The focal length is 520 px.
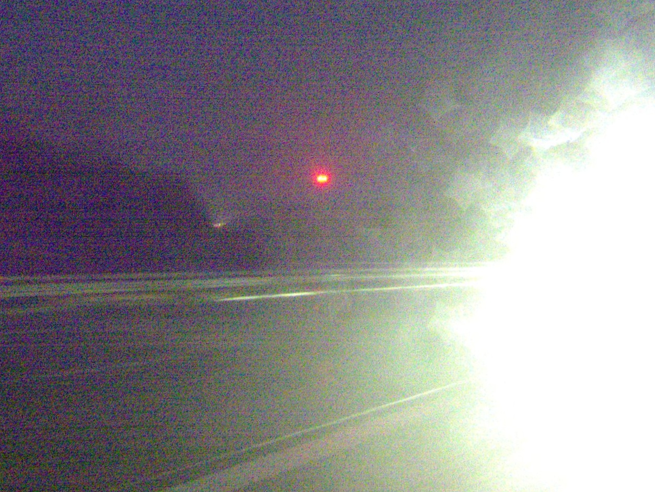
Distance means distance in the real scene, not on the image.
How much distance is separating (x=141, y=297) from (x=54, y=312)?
279 cm

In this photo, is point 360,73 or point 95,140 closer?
point 360,73

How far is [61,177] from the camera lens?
20777 mm

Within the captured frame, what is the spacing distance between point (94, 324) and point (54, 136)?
11.6 metres

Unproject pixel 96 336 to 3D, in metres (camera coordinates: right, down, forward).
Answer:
(-4.04, 1.53, 8.74)

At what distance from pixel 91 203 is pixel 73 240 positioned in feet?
9.84

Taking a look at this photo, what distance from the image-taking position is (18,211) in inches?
747

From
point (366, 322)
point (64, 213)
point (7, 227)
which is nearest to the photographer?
point (366, 322)

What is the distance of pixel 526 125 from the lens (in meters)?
2.76

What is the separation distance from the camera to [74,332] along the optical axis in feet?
30.0

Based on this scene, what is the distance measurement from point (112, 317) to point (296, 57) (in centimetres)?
1136

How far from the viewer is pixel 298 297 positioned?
733 inches

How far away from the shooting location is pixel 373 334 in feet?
32.7

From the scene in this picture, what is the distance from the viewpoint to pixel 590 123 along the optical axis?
7.86 feet

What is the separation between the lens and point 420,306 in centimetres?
1586

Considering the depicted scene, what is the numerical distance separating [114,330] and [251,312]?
13.4 feet

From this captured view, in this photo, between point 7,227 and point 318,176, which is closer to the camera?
point 318,176

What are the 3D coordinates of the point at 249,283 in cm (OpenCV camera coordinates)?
(-291, 135, 1906)

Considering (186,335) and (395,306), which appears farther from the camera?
(395,306)

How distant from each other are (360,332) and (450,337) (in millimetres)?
1629

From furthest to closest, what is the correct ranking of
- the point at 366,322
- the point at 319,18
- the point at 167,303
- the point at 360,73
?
the point at 167,303, the point at 366,322, the point at 319,18, the point at 360,73

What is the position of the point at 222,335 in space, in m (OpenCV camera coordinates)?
(-1.92, 1.58, 9.35)

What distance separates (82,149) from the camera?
760 inches
